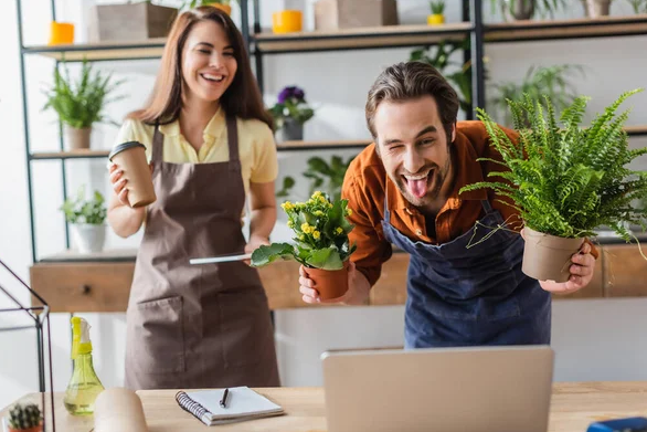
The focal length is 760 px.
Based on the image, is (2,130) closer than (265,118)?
No

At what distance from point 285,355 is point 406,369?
279 cm

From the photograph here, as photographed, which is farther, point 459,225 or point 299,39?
point 299,39

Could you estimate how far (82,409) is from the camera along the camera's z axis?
1519 millimetres

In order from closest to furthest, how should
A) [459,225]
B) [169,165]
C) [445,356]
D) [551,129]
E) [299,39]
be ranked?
[445,356] < [551,129] < [459,225] < [169,165] < [299,39]

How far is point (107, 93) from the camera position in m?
3.52

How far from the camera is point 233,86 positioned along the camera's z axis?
2.47m

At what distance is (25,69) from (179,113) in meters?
1.74

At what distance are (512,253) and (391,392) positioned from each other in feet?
3.31

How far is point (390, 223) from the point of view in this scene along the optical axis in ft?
6.73

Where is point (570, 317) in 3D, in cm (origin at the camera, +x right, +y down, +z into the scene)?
(122, 50, 374)

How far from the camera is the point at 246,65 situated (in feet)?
8.02

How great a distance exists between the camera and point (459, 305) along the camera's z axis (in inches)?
82.8

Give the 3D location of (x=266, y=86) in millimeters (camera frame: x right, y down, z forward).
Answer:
(-276, -628, 3694)

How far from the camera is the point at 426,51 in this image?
3619 mm

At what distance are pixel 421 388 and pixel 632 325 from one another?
2.96 meters

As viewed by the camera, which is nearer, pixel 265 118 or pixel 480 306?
pixel 480 306

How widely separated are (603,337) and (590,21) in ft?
5.05

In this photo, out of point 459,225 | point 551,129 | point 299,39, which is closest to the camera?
point 551,129

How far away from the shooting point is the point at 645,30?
3.48 metres

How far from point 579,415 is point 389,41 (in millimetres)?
2419

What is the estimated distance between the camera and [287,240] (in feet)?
12.2

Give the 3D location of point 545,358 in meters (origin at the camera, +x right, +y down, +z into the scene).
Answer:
(0.32, 0.21, 1.10)
